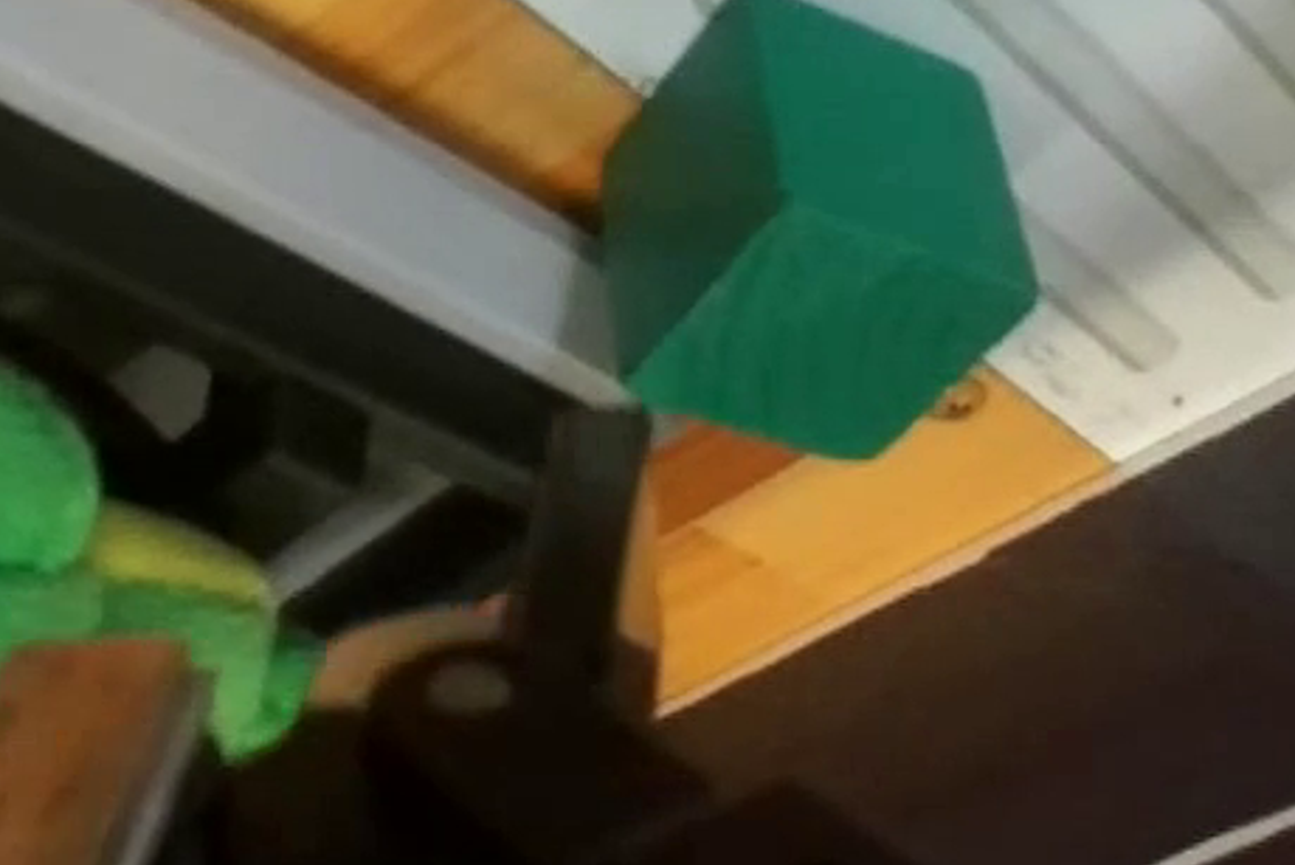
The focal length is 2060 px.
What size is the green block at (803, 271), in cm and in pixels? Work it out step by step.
Physical size ~ 4.0 cm
Edge pixels: (735, 431), (903, 40)
Size in pixels = sqrt((903 - 735)**2 + (431 - 40)**2) = 426 px
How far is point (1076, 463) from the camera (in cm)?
25.4
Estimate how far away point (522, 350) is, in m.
0.201
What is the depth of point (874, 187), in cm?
17.9
